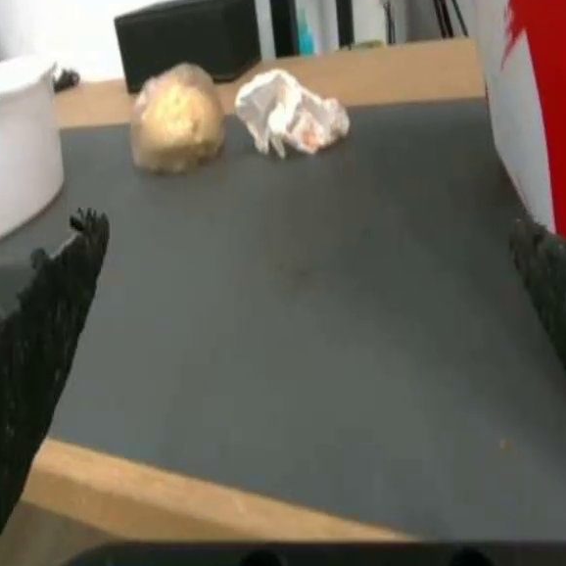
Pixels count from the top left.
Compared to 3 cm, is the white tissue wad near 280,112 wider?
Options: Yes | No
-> Yes
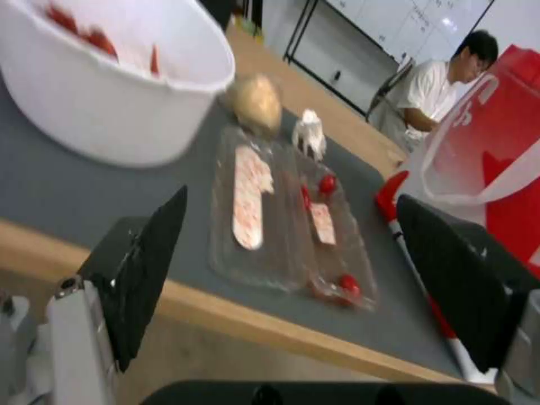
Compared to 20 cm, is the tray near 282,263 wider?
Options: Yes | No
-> No
